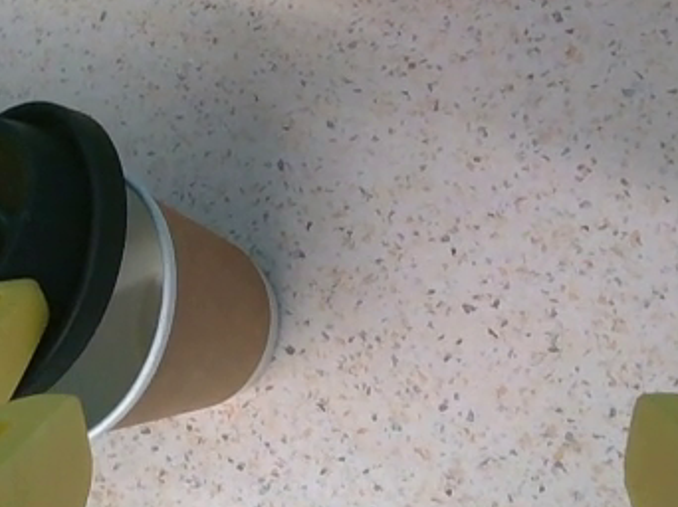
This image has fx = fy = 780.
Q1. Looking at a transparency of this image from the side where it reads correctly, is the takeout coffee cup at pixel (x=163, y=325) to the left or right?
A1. left

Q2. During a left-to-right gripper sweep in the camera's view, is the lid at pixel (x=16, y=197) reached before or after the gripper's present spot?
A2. before

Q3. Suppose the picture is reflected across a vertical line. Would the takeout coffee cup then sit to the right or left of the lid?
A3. left

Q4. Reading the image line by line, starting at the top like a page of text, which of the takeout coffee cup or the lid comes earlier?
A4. the lid

